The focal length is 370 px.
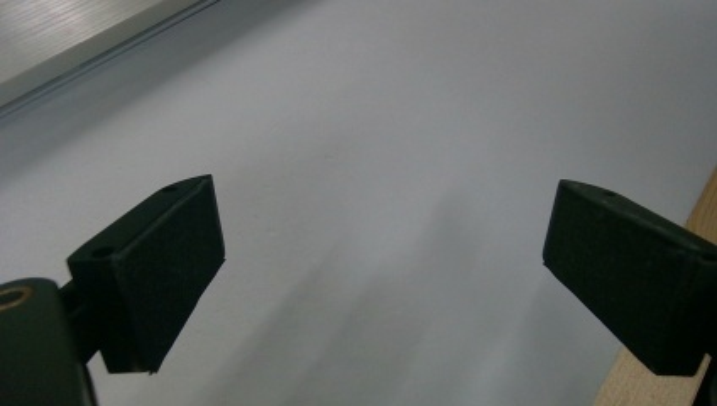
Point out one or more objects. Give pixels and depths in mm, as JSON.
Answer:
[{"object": "white mat", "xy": [381, 127], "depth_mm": 178}]

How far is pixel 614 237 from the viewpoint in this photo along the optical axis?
74 mm

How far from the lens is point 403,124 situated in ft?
0.590

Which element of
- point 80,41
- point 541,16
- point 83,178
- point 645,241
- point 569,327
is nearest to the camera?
point 645,241

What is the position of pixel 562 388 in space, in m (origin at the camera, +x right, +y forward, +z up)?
(0.067, 0.120, -0.061)

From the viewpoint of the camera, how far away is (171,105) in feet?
0.604

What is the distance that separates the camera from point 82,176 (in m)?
0.161

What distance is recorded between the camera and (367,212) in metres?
0.154

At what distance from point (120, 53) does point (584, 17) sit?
27.6 cm

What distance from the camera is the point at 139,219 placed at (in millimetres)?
76

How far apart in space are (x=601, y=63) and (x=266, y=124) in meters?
0.189

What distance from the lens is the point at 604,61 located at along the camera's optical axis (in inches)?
8.17

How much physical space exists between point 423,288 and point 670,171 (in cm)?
13.1

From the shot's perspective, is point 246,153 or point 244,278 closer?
point 244,278

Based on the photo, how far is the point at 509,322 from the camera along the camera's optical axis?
0.429 feet

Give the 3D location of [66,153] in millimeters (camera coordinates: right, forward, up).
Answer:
(-135, 168, 23)

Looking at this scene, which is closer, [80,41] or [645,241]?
[645,241]

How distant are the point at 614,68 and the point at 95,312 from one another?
0.836 ft
